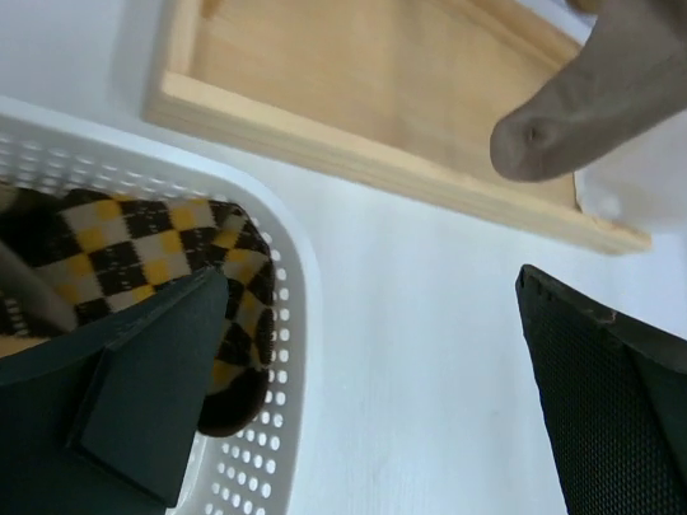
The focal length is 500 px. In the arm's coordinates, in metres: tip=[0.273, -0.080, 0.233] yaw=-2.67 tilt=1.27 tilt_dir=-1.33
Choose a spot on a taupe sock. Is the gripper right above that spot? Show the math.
Taupe sock: at (674, 42)
Where the gripper would land: (175, 333)
Error right in the picture: about 0.173 m
Error up in the picture: about 0.139 m
Picture right, in the arm's axes = (cos(yaw), sin(yaw)) = (cos(-2.67), sin(-2.67)) = (-0.891, -0.454)
Picture up, in the arm's axes = (-sin(yaw), cos(yaw)) = (0.454, -0.891)
Move = error right * picture right + error up * picture up = 0.173 * (-0.891, -0.454) + 0.139 * (0.454, -0.891) = (-0.091, -0.202) m
Target = tip + move = (0.273, -0.080) + (-0.091, -0.202) = (0.182, -0.282) m
Length of the move = sqrt((-0.091)^2 + (-0.202)^2) = 0.222 m
Lined up (within 0.02 m)? 0.222 >= 0.02, so no
